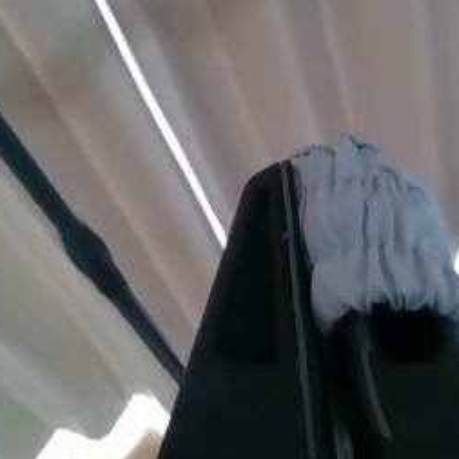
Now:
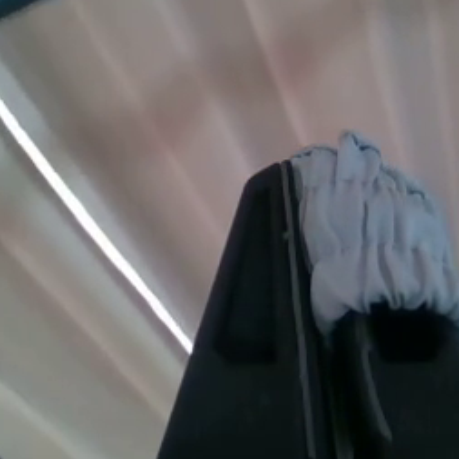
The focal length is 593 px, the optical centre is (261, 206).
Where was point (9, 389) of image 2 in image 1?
[59, 256]
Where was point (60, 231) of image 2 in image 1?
[123, 97]
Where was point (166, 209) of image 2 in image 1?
[212, 89]
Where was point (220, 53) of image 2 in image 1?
out of view
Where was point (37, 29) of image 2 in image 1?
out of view
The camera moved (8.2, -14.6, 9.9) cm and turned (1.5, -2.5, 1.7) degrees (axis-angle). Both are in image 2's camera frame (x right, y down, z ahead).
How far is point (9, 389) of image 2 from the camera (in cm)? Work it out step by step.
Same point in image 1: (59, 256)
Lens distortion: small
With the camera's turn undone = (59, 256) rotated by (-1.5, 2.5, -1.7) degrees = (89, 276)
Disparity in y = 276 - 389 = -113 px
Pixels from centre = 276 - 206 = 70 px
Depth = (focal length * move down - pixels from centre * move ahead) / disparity = (593 * (-14.6) - 70 * 9.9) / (-113) = (-8657.8 - 693) / (-113) = -9350.8 / (-113) = 82.8 cm
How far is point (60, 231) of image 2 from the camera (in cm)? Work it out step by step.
Same point in image 1: (123, 97)
Lens distortion: small
With the camera's turn undone = (123, 97) rotated by (-1.5, 2.5, -1.7) degrees = (148, 118)
Disparity in y = 118 - 231 = -113 px
Pixels from centre = 118 - 206 = -88 px
Depth = (focal length * move down - pixels from centre * move ahead) / disparity = (593 * (-14.6) - (-88) * 9.9) / (-113) = (-8657.8 - (-871.2)) / (-113) = -7786.6 / (-113) = 68.9 cm
